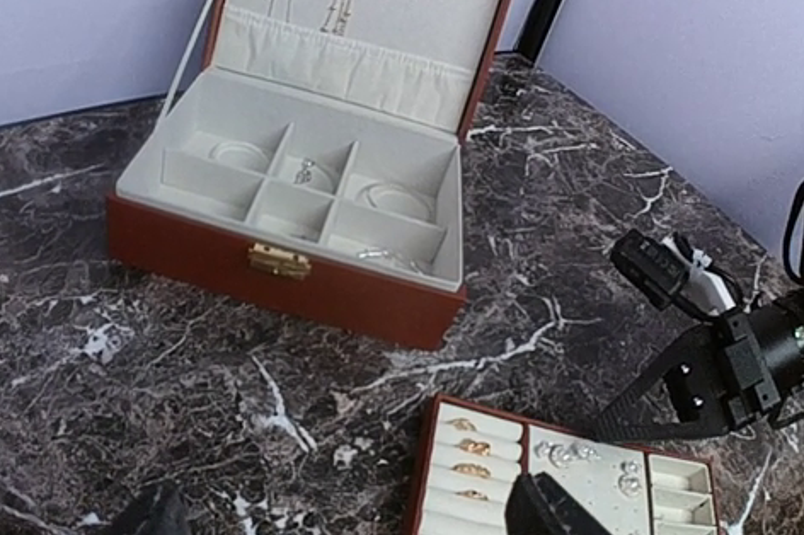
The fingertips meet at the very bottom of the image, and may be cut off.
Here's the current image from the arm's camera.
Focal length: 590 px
The gap from the gripper tips to the jewelry box at (292, 188) is around 33.8cm.
